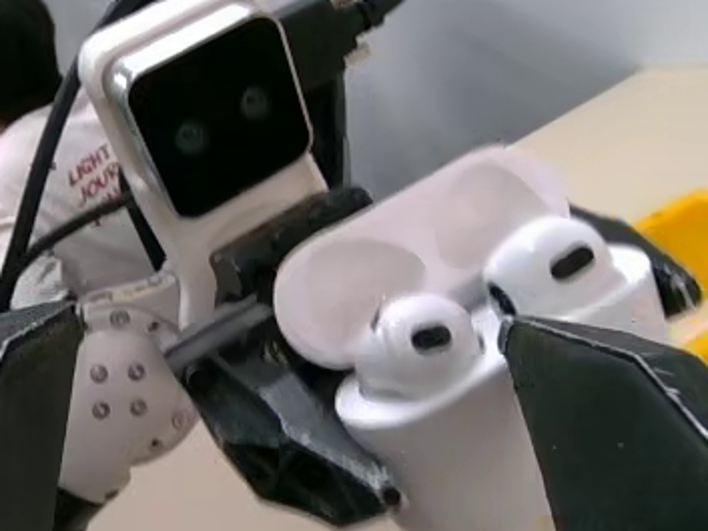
1. Camera distance of the earbuds located at 426,337? No need to be exact.
12 centimetres
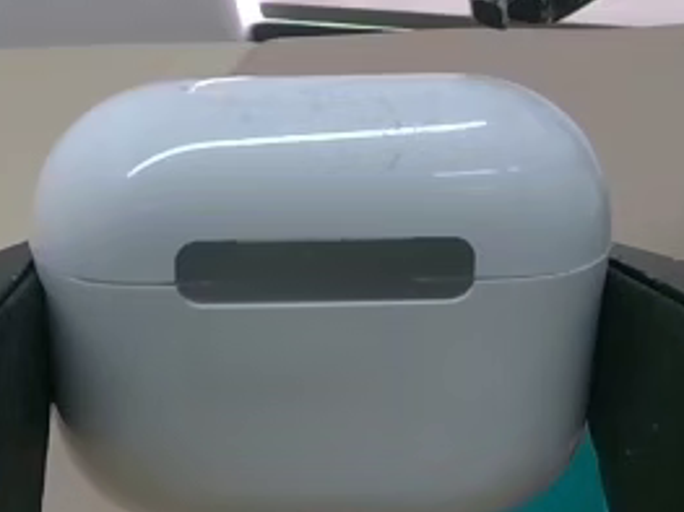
2. Camera distance of the white case located at 321,287? No need to be exact.
9 centimetres
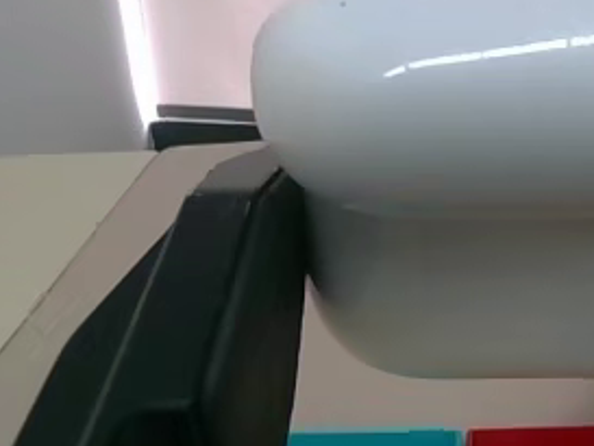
3. Camera distance of the white case located at 540,164? No need to be exact.
7 centimetres
